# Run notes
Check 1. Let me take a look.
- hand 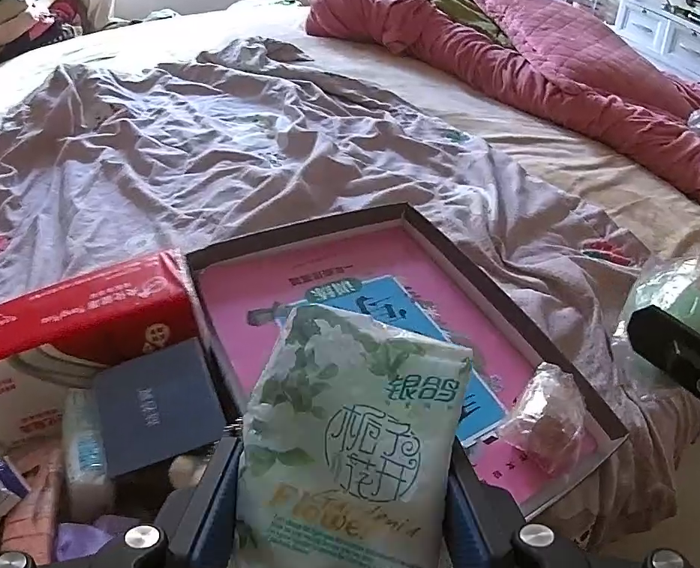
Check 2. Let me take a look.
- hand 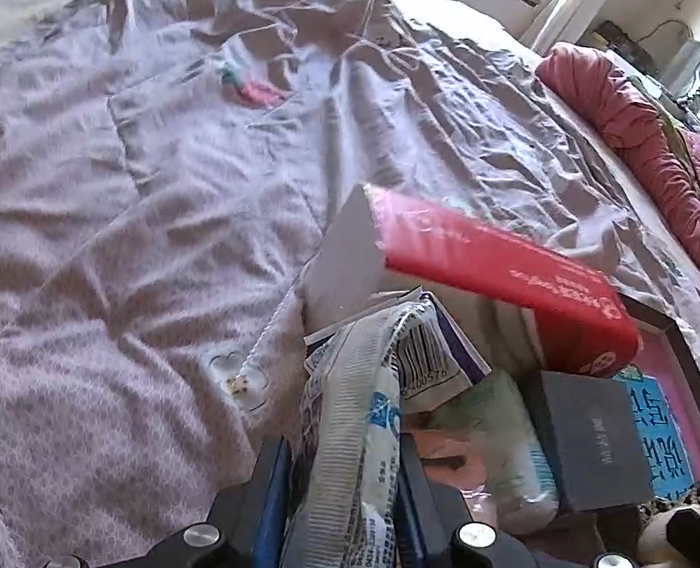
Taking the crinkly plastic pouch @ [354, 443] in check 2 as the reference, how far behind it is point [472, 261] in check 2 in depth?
approx. 11.2 cm
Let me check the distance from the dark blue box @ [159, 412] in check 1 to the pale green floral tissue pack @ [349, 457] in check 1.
approx. 17.2 cm
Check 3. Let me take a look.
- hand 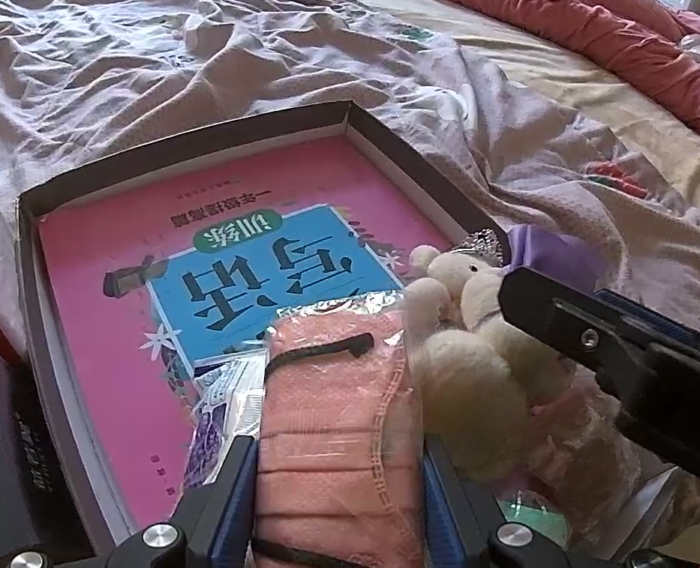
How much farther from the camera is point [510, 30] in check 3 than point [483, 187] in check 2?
19.2 cm
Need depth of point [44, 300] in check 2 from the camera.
approx. 18.0 cm
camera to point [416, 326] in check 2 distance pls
approx. 11.9 cm
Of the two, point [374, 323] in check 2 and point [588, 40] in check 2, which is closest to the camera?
point [374, 323] in check 2
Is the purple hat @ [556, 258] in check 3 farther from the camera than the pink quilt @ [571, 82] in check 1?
no
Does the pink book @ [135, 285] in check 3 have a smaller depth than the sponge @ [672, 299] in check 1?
no
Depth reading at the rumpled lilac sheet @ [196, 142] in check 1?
approx. 60.4 cm
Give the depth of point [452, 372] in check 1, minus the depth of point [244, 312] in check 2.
-11.1 cm
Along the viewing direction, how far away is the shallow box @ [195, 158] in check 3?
approx. 26.5 cm
